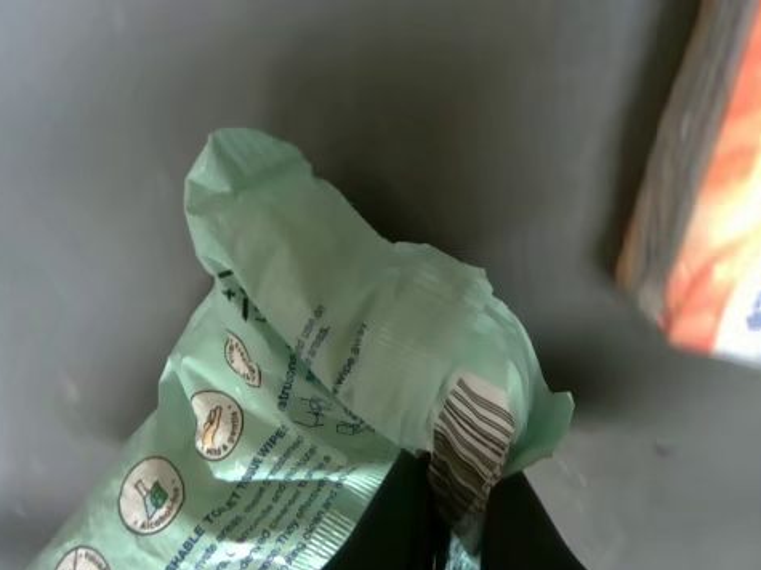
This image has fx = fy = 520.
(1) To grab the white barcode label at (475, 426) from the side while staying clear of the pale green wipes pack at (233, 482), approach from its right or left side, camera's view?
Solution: Right
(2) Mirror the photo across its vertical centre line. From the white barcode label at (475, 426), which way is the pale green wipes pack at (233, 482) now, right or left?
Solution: Right
